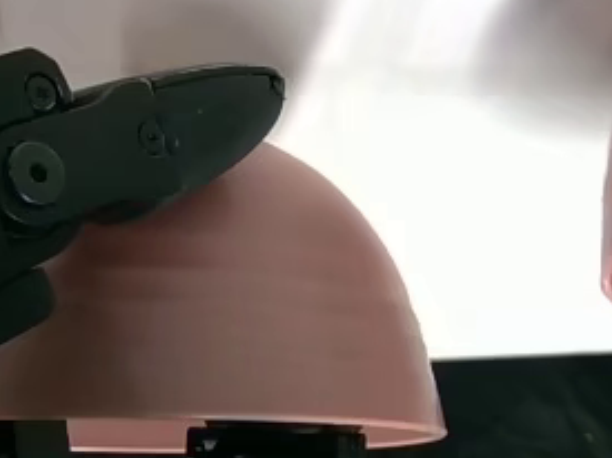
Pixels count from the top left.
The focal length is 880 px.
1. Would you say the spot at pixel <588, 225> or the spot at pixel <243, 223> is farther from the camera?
The spot at pixel <588, 225>
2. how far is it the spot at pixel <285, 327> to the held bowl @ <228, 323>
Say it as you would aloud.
Nine millimetres
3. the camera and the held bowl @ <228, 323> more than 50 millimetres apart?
Yes
